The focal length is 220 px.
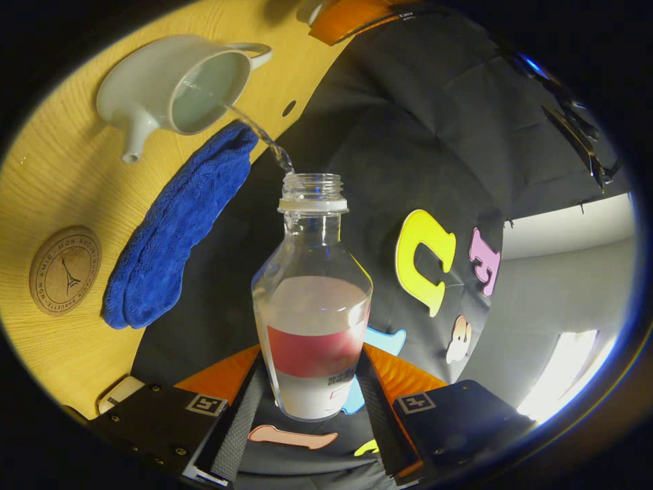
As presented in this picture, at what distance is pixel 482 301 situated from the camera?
32.08 inches

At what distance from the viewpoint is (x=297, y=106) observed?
46.0cm

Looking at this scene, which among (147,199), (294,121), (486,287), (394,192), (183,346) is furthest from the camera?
(486,287)

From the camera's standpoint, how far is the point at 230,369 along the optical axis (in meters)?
0.091

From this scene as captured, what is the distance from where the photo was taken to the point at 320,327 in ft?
0.262

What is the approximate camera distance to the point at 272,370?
9.9cm

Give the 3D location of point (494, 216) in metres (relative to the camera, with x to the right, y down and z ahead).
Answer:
(0.695, -0.138, 0.694)

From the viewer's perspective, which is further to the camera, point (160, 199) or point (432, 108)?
point (432, 108)

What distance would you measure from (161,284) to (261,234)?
274 mm

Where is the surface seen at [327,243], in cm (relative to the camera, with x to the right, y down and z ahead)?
(0.0, -0.1, 9.2)

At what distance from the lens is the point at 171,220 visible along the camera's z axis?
7.47 inches

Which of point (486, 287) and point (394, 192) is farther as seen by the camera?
point (486, 287)

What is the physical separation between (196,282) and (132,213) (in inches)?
11.91

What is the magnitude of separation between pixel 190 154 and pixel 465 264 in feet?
3.010

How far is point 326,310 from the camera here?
0.264 feet

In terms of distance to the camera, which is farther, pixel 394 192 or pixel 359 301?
pixel 394 192

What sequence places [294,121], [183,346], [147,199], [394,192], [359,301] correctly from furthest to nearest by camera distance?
[394,192], [294,121], [183,346], [147,199], [359,301]

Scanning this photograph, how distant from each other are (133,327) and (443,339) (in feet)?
3.001

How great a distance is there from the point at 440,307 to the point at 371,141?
69.1 centimetres

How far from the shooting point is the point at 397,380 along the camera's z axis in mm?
84

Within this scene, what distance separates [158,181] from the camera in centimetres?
16.1

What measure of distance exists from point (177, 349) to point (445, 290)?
86.6 cm

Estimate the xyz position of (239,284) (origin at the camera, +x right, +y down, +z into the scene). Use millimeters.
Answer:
(-185, 95, 434)
